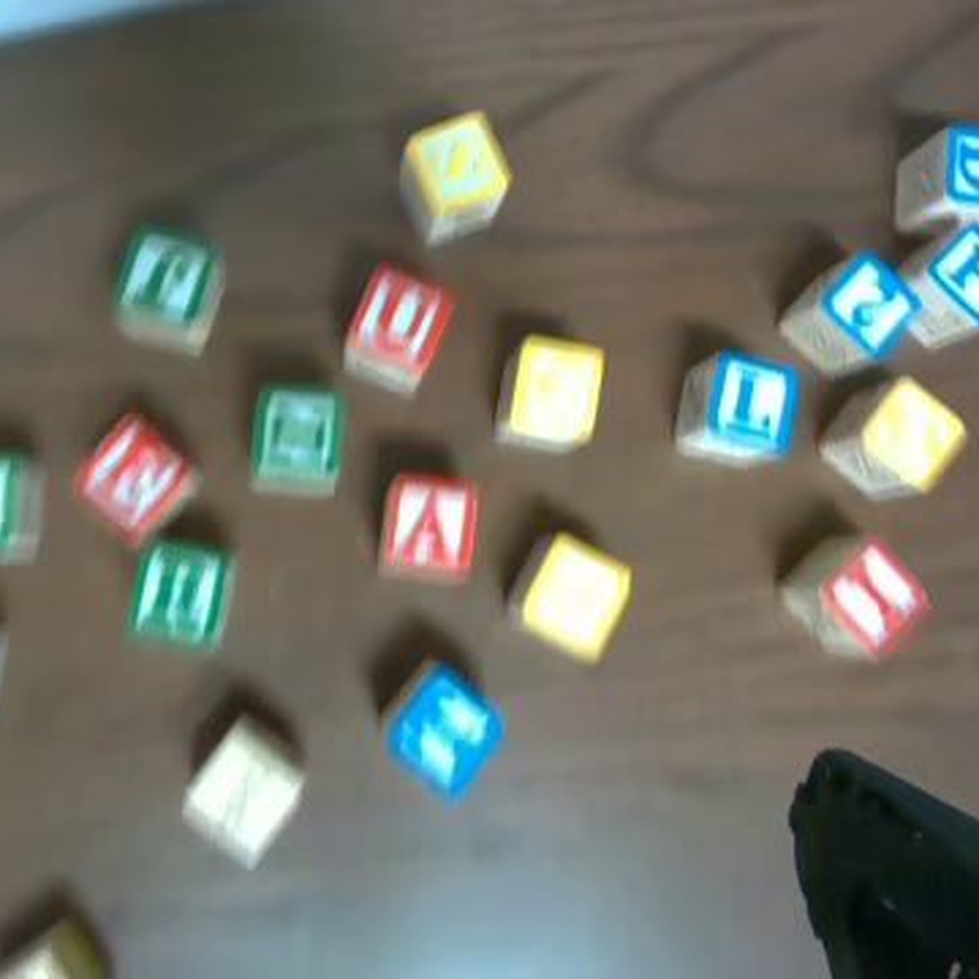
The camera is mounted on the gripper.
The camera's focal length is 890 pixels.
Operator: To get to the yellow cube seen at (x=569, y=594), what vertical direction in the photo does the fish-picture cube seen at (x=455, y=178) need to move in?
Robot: down
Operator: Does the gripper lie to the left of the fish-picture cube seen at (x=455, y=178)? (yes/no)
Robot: yes
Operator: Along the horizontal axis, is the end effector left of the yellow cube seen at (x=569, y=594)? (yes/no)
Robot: yes
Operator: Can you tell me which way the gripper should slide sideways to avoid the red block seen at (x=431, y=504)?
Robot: left
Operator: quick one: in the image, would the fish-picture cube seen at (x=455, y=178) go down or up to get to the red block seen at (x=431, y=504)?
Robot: down
